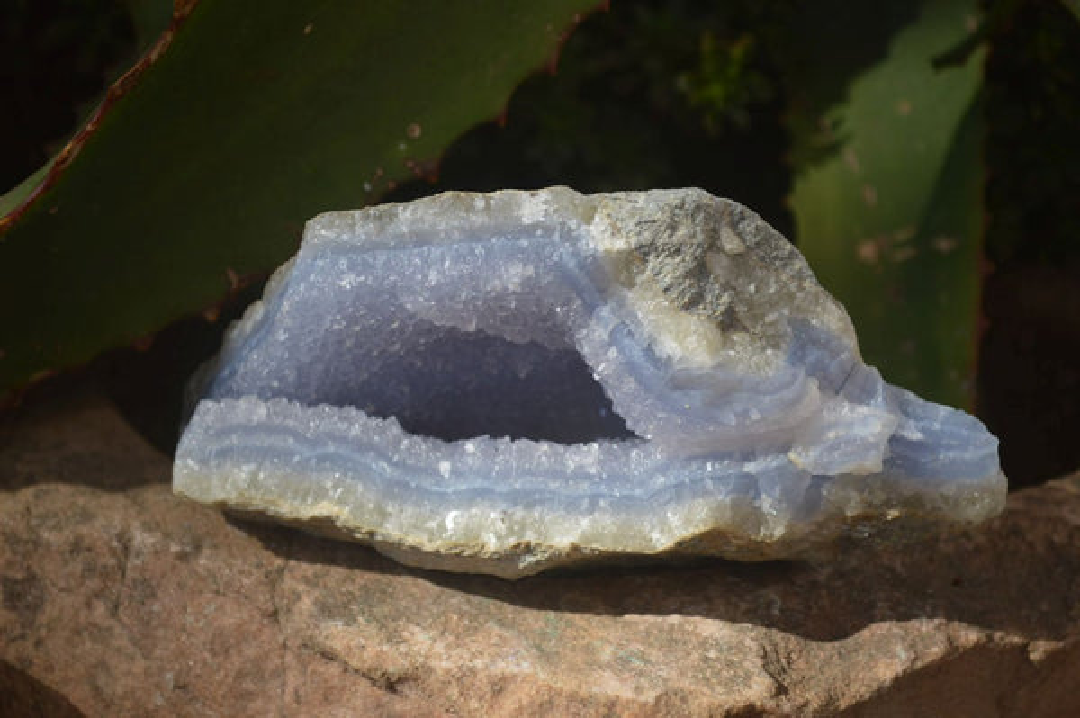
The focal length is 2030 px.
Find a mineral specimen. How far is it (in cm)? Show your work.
Position in the image: (569, 389)
Edge pixels: (209, 367), (994, 439)
Apparent span = sqrt((994 - 209)^2 + (439 - 367)^2) = 788 px
Actual span: about 13.0 cm
Distance from the camera = focal length * actual span / apparent span = 2030 * 13.0 / 788 = 33.5 cm
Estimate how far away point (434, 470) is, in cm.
34.0
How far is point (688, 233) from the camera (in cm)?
32.9
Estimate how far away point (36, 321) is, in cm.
37.3
